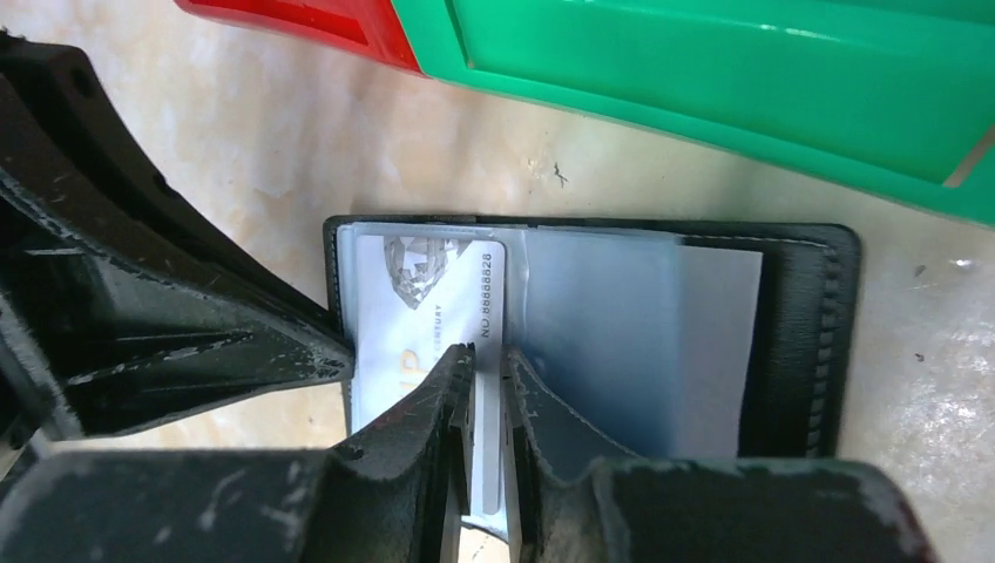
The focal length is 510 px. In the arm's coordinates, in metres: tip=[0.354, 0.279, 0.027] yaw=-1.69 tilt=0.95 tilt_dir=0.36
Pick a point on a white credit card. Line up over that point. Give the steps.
White credit card: at (430, 280)
Going straight down, the gripper lands at: (489, 353)
Error right in the picture ≈ -0.020 m
Error up in the picture ≈ 0.022 m
Picture right, in the arm's axes = (cos(yaw), sin(yaw)) = (cos(-1.69), sin(-1.69)) = (-0.119, -0.993)
Picture up, in the arm's axes = (-sin(yaw), cos(yaw)) = (0.993, -0.119)
Move = error right * picture right + error up * picture up = -0.020 * (-0.119, -0.993) + 0.022 * (0.993, -0.119) = (0.024, 0.017) m
Goal = tip + move = (0.354, 0.279) + (0.024, 0.017) = (0.378, 0.296) m
Distance to move = sqrt(0.024^2 + 0.017^2) = 0.029 m
Lined up to begin with (within 0.02 m)? 0.029 >= 0.02, so no
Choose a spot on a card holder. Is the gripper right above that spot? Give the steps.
Card holder: at (810, 275)
Going straight down, the gripper lands at: (489, 353)
Error right in the picture ≈ 0.081 m
Error up in the picture ≈ 0.026 m
Picture right, in the arm's axes = (cos(yaw), sin(yaw)) = (cos(-1.69), sin(-1.69)) = (-0.119, -0.993)
Picture up, in the arm's axes = (-sin(yaw), cos(yaw)) = (0.993, -0.119)
Move = error right * picture right + error up * picture up = 0.081 * (-0.119, -0.993) + 0.026 * (0.993, -0.119) = (0.016, -0.084) m
Goal = tip + move = (0.354, 0.279) + (0.016, -0.084) = (0.370, 0.195) m
Distance to move = sqrt(0.016^2 + (-0.084)^2) = 0.086 m
Lined up (within 0.02 m)? 0.086 >= 0.02, so no
